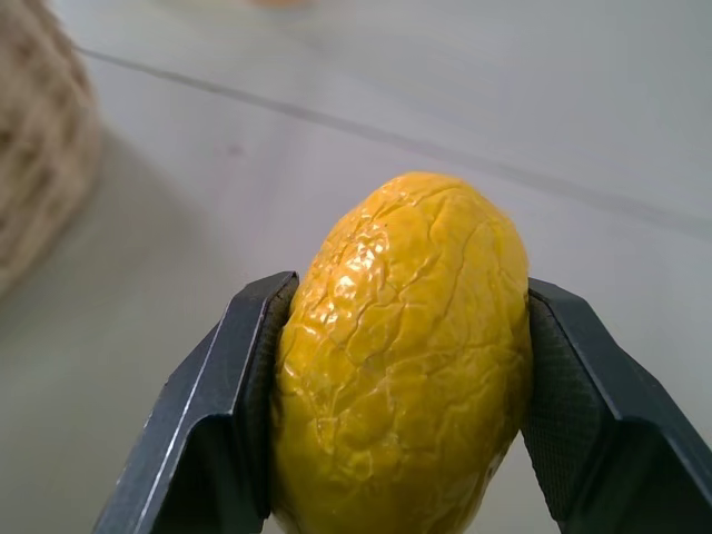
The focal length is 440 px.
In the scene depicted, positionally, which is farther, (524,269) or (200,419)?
(524,269)

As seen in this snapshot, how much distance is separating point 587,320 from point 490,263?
0.060ft

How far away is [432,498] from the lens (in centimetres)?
5.9

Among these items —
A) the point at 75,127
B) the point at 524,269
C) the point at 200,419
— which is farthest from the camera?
the point at 75,127

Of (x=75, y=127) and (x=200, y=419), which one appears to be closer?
(x=200, y=419)

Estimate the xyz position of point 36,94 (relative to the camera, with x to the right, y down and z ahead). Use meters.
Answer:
(-0.105, -0.058, 0.146)

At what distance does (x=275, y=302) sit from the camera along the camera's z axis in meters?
0.079

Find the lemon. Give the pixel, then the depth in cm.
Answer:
(399, 356), 6.2 cm

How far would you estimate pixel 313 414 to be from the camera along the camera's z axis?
6.2cm

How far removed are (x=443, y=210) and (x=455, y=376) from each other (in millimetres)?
29

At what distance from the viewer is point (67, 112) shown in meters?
0.160

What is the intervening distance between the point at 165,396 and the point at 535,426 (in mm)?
60

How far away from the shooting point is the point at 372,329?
64 millimetres

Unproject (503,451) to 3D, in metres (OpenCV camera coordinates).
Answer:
(0.024, 0.029, 0.069)

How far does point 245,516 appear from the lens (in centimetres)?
6.3

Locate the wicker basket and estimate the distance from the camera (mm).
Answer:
(39, 167), 152 mm

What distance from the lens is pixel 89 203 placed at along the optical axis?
0.610 ft

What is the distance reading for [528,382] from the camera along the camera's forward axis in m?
0.075
